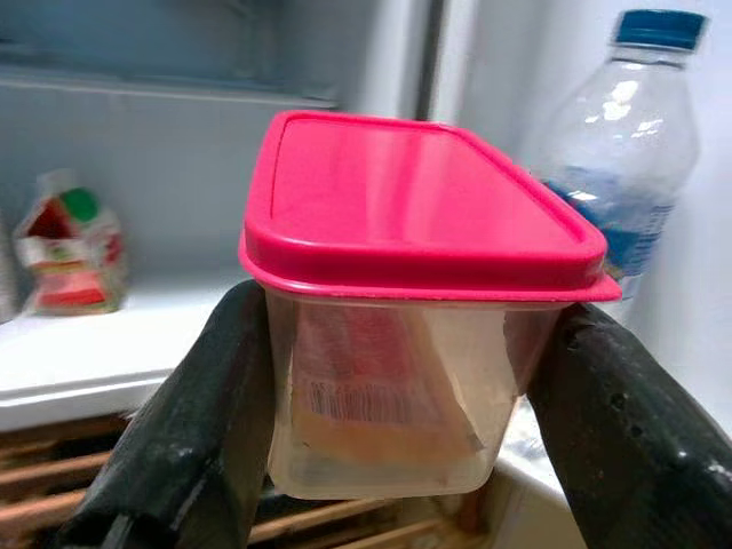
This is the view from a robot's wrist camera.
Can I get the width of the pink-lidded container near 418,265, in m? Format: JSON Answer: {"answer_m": 0.056}
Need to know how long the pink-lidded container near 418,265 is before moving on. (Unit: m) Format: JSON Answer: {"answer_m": 0.103}
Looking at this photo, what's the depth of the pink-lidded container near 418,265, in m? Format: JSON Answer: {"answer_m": 0.066}
